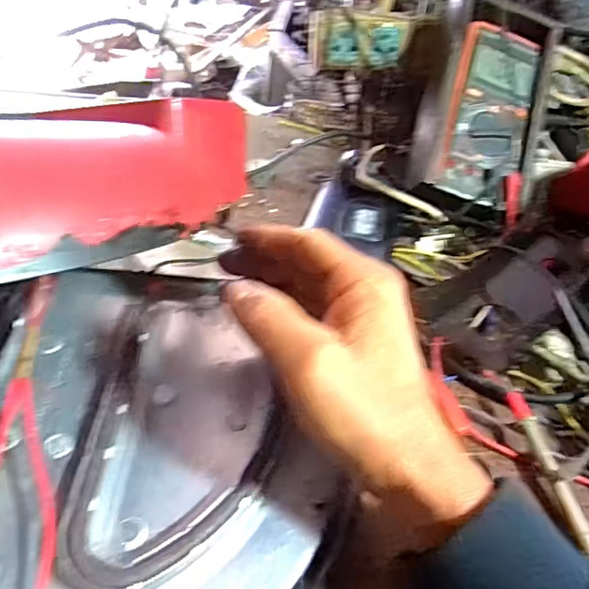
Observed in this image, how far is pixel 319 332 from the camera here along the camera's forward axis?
24.7 centimetres

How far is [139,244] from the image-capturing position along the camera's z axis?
0.23 m

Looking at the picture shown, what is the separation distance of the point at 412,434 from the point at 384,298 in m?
0.06

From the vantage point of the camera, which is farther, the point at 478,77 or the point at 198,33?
the point at 198,33

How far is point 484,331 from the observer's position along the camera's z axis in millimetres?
420

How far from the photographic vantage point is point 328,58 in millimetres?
577

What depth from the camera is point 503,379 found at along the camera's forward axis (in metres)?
0.40

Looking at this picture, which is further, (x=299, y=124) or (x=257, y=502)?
(x=299, y=124)

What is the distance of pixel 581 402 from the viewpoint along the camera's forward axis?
1.335ft

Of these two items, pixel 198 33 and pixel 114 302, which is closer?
pixel 114 302

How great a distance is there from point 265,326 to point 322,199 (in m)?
0.32

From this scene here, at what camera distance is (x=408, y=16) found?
1.859 ft

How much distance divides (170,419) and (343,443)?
11.3 centimetres

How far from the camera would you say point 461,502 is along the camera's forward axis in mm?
237

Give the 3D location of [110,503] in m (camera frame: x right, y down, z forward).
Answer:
(-0.081, 0.091, 0.264)

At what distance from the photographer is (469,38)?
0.54m

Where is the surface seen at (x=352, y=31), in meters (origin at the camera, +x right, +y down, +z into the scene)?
(0.060, -0.272, 0.574)

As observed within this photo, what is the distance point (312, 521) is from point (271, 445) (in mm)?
39

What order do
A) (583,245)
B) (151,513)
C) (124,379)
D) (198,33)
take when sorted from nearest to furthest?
1. (151,513)
2. (124,379)
3. (583,245)
4. (198,33)

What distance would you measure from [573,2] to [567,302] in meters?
0.60

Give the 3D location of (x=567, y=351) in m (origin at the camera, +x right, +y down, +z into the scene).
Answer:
(0.191, 0.038, 0.412)

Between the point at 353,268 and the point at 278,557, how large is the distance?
0.13 metres

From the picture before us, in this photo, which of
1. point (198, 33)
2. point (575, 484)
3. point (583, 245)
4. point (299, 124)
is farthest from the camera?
point (198, 33)
